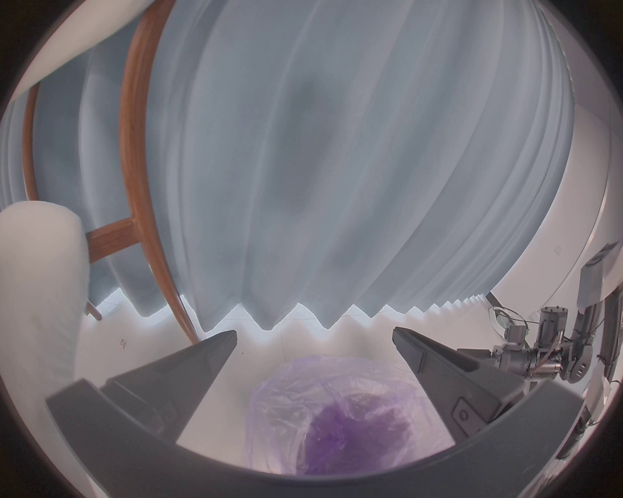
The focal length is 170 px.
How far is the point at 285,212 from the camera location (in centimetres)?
27.3

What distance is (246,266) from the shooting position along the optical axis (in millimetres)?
389

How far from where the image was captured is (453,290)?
0.71 metres

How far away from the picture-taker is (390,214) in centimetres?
32.0

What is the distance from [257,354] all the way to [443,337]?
0.91m

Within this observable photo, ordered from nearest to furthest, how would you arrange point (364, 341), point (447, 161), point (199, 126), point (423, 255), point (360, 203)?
point (199, 126), point (447, 161), point (360, 203), point (423, 255), point (364, 341)

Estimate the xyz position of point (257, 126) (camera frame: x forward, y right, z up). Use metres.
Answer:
(0.212, -0.081, 0.184)

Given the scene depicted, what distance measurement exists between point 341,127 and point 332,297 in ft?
1.37

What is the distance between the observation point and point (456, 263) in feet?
1.79

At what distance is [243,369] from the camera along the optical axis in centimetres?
37.1

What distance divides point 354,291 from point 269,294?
215 millimetres

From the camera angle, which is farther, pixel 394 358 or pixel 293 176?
pixel 394 358

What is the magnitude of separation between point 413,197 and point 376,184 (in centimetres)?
7.9

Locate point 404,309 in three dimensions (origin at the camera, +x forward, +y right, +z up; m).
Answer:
(0.743, 0.460, -0.300)

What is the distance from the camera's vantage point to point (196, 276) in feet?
0.88

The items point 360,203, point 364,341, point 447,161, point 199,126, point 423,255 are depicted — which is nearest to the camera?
point 199,126

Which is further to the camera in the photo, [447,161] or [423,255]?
[423,255]

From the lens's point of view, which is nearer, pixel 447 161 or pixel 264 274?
pixel 447 161

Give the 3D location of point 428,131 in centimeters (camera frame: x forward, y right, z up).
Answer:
(22.8, 21.2, 21.3)

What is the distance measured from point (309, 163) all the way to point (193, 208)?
0.593 ft

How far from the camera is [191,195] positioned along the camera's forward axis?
20.0 centimetres

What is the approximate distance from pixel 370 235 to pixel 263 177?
248 millimetres

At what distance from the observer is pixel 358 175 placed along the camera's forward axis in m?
0.32
